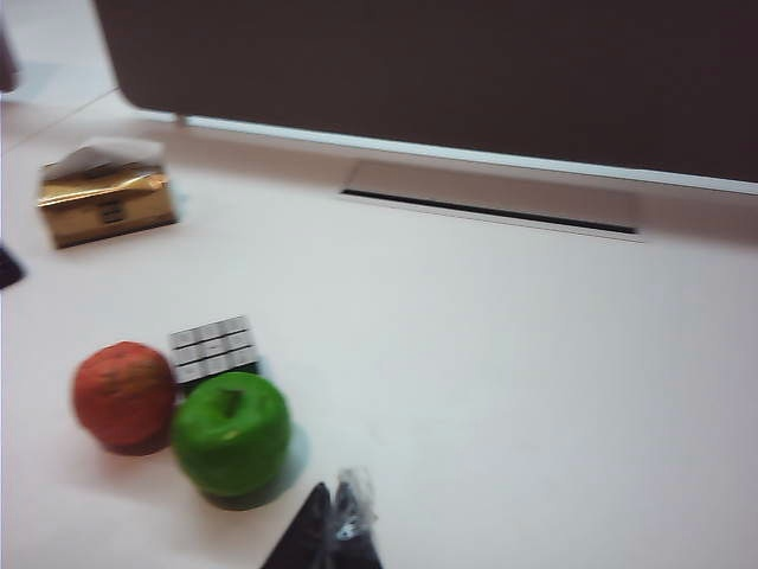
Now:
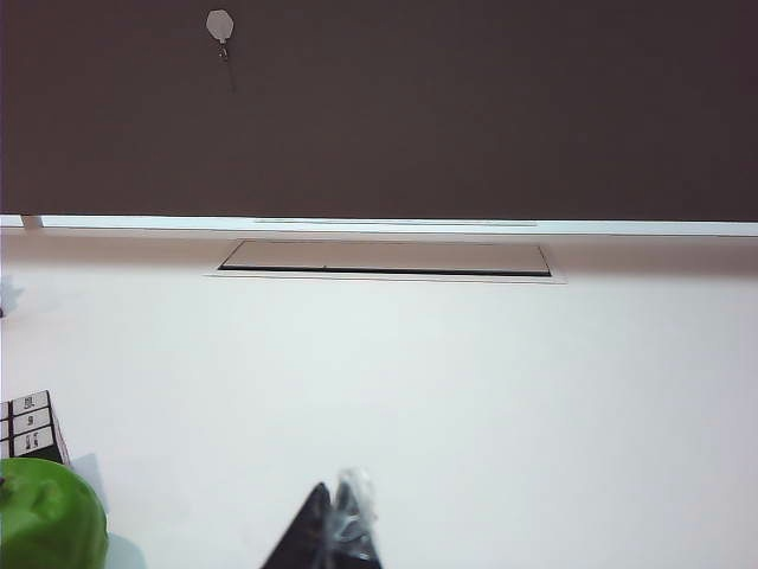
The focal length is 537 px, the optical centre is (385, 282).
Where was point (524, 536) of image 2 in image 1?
[563, 464]
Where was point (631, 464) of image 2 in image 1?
[658, 424]
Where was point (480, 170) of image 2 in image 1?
[588, 116]
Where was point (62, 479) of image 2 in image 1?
[270, 391]
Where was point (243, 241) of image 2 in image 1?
[359, 161]
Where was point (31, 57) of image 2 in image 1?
out of view
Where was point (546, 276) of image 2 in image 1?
[631, 233]
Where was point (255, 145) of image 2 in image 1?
[378, 73]
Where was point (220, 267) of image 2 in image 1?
[344, 190]
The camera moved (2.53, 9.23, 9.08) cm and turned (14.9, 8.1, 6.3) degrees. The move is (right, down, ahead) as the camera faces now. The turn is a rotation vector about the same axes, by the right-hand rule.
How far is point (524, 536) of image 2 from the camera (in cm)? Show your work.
Same point in image 1: (563, 464)
Lens distortion: small
Without the rotation = (563, 464) rotated by (-14.9, -8.1, -6.3) degrees = (527, 607)
Disparity in y = 607 − 536 = 71 px
Pixels from centre = 607 − 282 = 325 px
Depth = (focal length × move down − pixels from centre × move ahead) / disparity = (537 × 9.23 − 325 × 9.08) / 71 = (4956.51 − 2951) / 71 = 2005.51 / 71 = 28.2 cm
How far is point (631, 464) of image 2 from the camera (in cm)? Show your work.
Same point in image 1: (658, 424)
Lens distortion: small
Without the rotation = (658, 424) rotated by (-14.9, -8.1, -6.3) degrees = (612, 543)
Disparity in y = 543 − 464 = 79 px
Pixels from centre = 543 − 282 = 261 px
Depth = (focal length × move down − pixels from centre × move ahead) / disparity = (537 × 9.23 − 261 × 9.08) / 79 = (4956.51 − 2369.88) / 79 = 2586.63 / 79 = 32.7 cm
